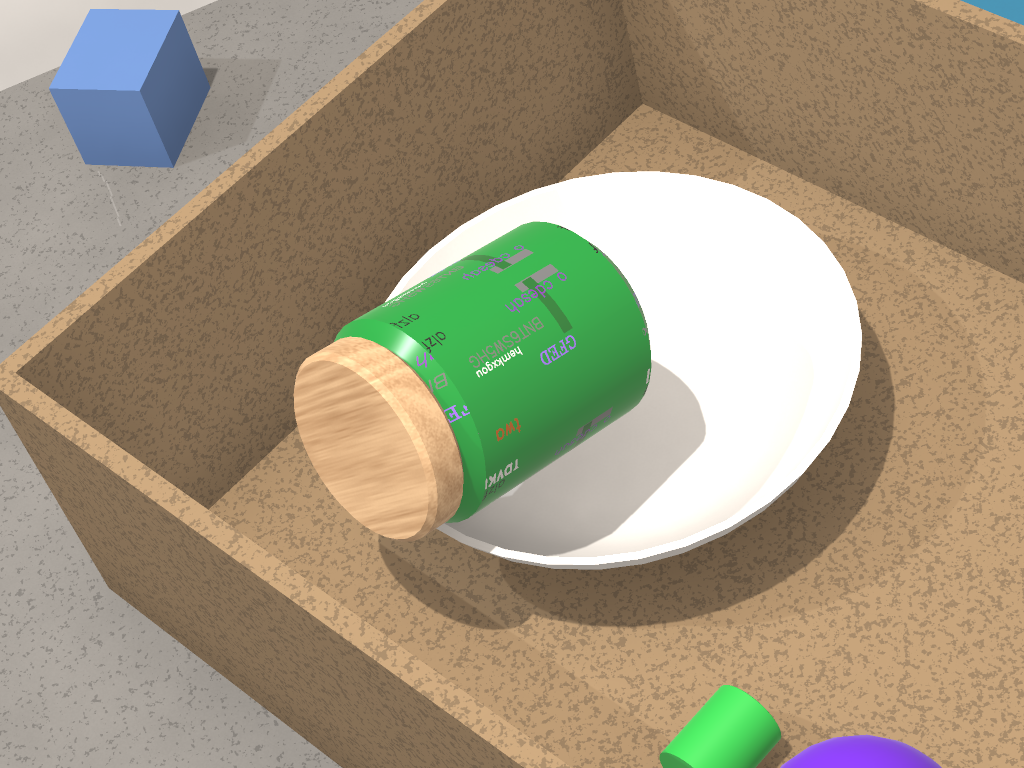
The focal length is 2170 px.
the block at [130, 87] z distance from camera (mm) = 893
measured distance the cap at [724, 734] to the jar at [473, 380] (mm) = 133
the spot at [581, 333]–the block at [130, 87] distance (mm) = 286
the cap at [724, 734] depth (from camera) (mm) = 667
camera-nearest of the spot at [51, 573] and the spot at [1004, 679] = spot at [1004, 679]
